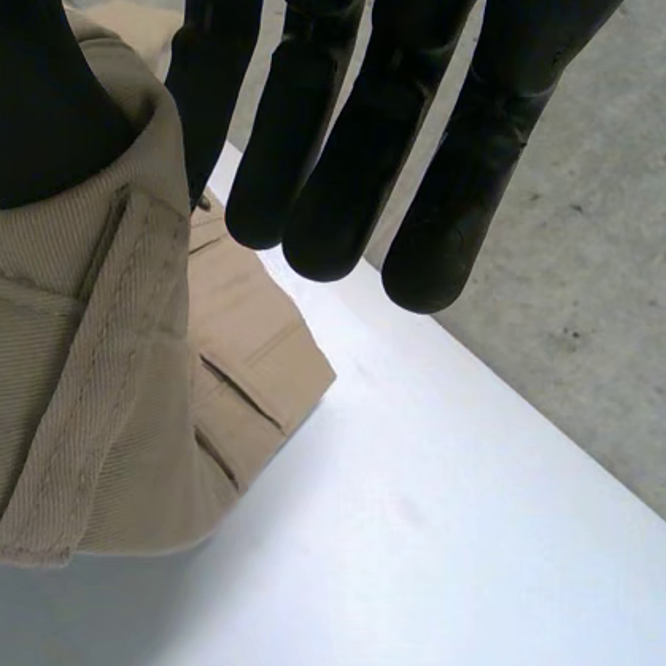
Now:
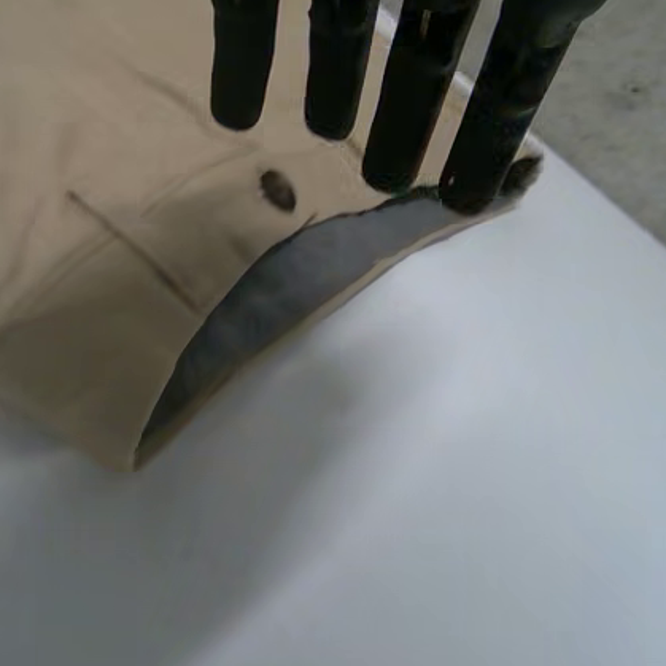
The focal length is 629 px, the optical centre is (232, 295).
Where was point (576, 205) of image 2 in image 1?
[540, 445]
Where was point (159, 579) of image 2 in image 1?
out of view
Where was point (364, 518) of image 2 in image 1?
out of view
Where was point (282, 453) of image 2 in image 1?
out of view
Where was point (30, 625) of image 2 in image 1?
out of view
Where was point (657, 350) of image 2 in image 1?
[649, 612]
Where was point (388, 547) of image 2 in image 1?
out of view
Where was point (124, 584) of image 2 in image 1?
out of view
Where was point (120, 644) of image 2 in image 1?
out of view
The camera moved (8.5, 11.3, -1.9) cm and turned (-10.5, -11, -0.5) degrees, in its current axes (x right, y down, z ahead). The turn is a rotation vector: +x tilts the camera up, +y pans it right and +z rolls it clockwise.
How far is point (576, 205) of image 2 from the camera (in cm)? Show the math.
Same point in image 1: (540, 445)
Lens distortion: small
Without the rotation = (540, 445) rotated by (10.5, 11, 0.5) degrees = (694, 341)
Disparity in y = 341 - 205 = 136 px
Pixels from centre = 341 - 295 = 46 px
Depth = (focal length · move down - pixels from centre · move ahead) / disparity = (629 · 11.3 - 46 · (-1.9)) / 136 = (7107.7 - (-87.4)) / 136 = 7195.1 / 136 = 52.9 cm
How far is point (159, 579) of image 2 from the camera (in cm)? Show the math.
Same point in image 1: out of view, so can't triangulate
Depth ≈ 23.1 cm
